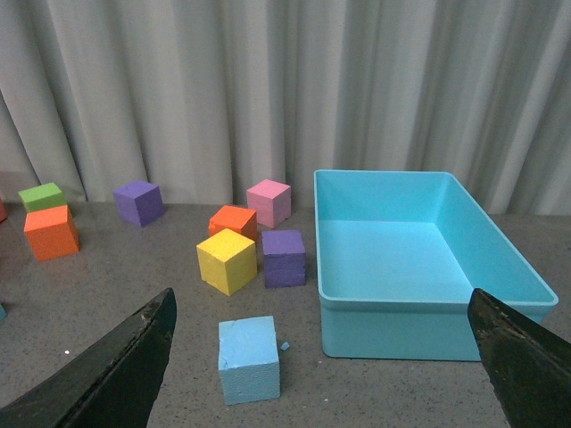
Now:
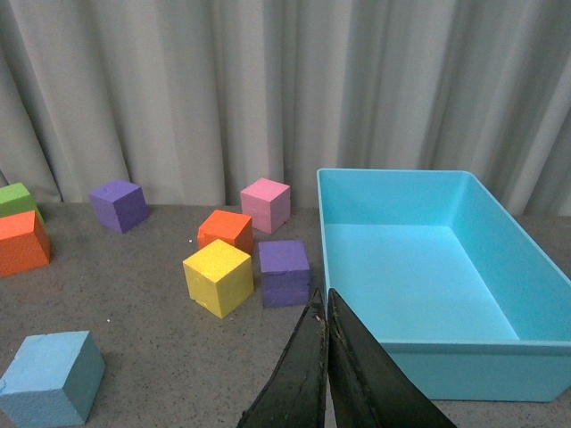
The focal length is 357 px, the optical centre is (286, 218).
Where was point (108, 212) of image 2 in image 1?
[129, 208]
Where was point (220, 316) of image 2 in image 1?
[228, 293]
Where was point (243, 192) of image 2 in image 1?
[249, 190]
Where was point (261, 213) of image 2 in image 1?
[265, 209]
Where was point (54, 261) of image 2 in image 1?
[83, 249]
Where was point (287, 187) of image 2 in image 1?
[288, 187]
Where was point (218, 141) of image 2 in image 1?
[227, 146]
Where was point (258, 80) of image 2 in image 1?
[262, 92]
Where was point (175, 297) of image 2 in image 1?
[188, 279]
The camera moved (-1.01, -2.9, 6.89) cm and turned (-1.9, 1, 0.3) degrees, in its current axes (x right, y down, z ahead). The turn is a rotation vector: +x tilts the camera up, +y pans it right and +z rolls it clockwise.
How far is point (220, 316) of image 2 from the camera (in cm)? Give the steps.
Match in image 1: (228, 293)
Lens distortion: small
Corrected for the turn = (228, 293) rotated by (1.9, -1, -0.3) degrees = (222, 281)
Parallax in y = 281 - 316 = -35 px
Pixels from centre = 281 - 218 = 63 px
Depth = (focal length * move down - pixels from centre * move ahead) / parallax = (357 * (-2.9) - 63 * 6.89) / (-35) = (-1035.3 - 434.07) / (-35) = -1469.37 / (-35) = 42.0 cm
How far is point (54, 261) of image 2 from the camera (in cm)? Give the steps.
Match in image 1: (83, 249)
Lens distortion: small
Corrected for the turn = (83, 249) rotated by (1.9, -1, -0.3) degrees = (75, 238)
Parallax in y = 238 - 261 = -23 px
Pixels from centre = 238 - 218 = 20 px
Depth = (focal length * move down - pixels from centre * move ahead) / parallax = (357 * (-2.9) - 20 * 6.89) / (-23) = (-1035.3 - 137.8) / (-23) = -1173.1 / (-23) = 51.0 cm
